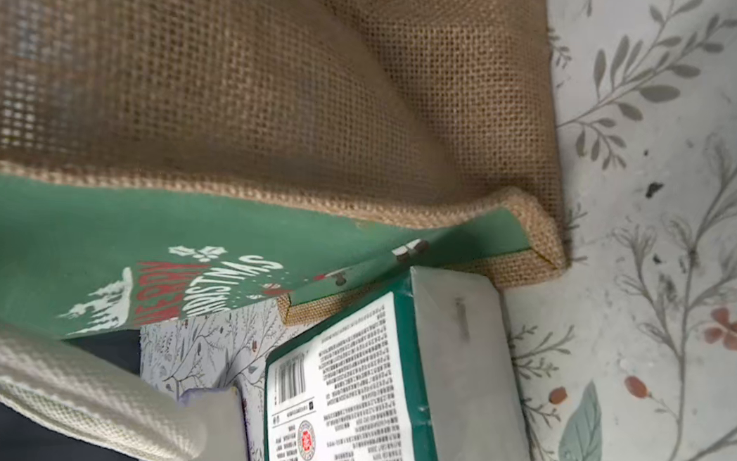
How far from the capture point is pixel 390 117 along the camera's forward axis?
0.17 metres

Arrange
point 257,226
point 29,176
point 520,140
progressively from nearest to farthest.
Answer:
point 29,176 < point 257,226 < point 520,140

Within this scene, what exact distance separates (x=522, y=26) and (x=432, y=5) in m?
0.04

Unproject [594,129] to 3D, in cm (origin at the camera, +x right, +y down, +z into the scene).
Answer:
(9.0, -3.6, 18.9)

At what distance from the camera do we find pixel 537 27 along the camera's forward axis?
0.21 metres

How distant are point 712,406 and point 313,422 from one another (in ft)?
0.52

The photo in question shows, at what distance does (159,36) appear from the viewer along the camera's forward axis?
0.398 feet

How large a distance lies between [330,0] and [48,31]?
101mm

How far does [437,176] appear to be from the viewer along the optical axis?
0.18m

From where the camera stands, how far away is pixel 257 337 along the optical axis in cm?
43.3

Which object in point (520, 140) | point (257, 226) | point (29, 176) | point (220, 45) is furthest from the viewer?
point (520, 140)

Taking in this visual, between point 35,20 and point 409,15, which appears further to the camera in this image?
point 409,15

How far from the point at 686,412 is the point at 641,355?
0.02 metres

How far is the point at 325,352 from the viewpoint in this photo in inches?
8.56

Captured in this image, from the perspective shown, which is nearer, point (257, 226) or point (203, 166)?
point (203, 166)

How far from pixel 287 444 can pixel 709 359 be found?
18.8 centimetres

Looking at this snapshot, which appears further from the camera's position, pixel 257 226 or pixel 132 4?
pixel 257 226

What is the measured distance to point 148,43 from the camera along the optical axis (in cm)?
12.0

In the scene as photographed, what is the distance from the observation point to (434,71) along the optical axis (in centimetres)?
19.7

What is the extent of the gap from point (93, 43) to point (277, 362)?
18.5 centimetres

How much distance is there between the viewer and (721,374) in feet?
0.45

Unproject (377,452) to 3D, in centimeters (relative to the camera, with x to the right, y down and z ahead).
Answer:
(0.3, 8.1, 17.6)

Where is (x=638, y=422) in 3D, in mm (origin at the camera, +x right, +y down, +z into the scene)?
(93, 62, 153)
